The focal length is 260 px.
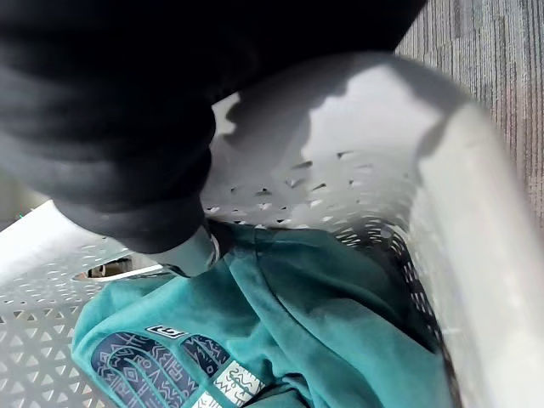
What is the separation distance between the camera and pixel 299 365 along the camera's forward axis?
0.416 feet

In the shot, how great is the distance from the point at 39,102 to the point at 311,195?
0.080m

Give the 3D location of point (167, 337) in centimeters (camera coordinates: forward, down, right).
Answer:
(16.4, 7.8, -6.2)

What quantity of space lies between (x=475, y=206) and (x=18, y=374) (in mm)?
301

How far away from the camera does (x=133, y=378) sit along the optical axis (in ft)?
0.589

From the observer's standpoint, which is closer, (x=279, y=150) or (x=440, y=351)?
(x=279, y=150)

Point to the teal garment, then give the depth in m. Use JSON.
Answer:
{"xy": [280, 341], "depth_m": 0.130}

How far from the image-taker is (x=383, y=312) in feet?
0.482

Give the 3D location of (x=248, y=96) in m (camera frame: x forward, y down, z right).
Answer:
(0.062, -0.029, -0.004)

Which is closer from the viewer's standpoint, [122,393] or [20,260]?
[20,260]

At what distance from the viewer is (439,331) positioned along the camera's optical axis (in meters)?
0.127

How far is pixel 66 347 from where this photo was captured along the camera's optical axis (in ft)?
0.704

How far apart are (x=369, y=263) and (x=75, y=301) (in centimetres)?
23.2

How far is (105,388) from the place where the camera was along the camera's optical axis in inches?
7.14

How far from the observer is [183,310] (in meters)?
0.150

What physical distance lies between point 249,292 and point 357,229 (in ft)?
0.236

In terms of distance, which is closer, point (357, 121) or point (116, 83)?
point (116, 83)

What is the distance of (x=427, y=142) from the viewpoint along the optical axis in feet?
0.205
